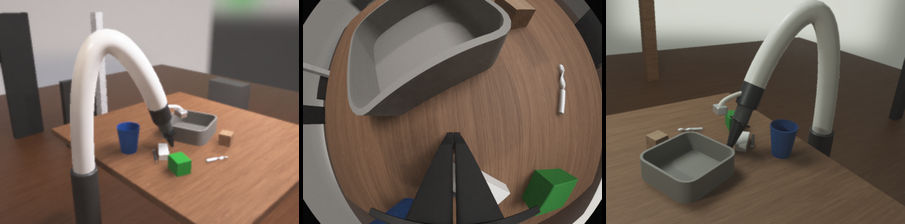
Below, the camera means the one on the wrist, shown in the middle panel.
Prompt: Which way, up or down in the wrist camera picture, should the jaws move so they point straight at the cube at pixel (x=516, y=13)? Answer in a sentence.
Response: I'd say up.

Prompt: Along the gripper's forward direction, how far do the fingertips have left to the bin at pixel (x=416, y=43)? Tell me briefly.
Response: Around 0.069 meters forward.

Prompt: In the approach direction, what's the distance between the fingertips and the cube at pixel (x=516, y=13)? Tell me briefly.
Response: 0.029 meters along the approach axis.

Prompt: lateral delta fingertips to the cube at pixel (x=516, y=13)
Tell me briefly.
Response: 0.089 meters to the right.

